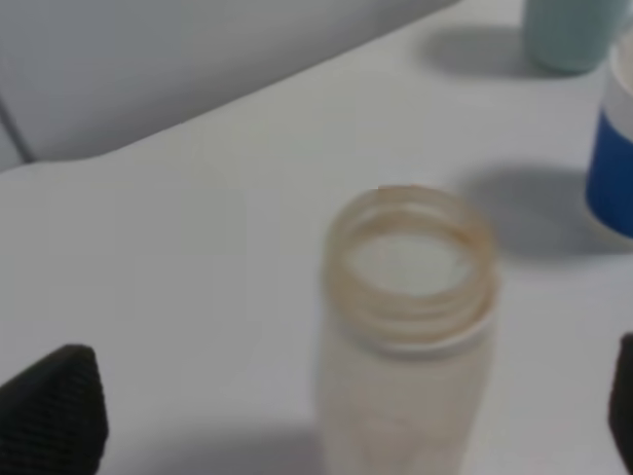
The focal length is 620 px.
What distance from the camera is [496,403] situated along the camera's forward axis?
26.9cm

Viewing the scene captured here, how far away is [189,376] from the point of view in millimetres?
281

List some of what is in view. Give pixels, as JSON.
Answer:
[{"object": "bottle", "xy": [407, 321]}]

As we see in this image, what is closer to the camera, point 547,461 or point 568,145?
point 547,461

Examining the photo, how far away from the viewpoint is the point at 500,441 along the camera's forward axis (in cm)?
25.7

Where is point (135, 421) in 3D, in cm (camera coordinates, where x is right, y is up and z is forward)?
(-7.7, -7.8, 26.7)

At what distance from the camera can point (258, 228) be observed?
34.8 cm

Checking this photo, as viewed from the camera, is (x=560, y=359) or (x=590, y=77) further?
(x=590, y=77)

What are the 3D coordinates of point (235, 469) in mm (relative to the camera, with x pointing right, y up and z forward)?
(-32, -92, 249)

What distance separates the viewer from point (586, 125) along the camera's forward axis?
40.7 cm

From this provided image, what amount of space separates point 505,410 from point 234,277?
0.144 metres

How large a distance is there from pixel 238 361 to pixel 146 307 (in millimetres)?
59

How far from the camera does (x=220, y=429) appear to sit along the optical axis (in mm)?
262

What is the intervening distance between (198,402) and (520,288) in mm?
165

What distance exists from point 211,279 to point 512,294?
0.152 meters

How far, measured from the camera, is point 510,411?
0.876ft

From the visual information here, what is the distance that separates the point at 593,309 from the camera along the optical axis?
0.996 ft
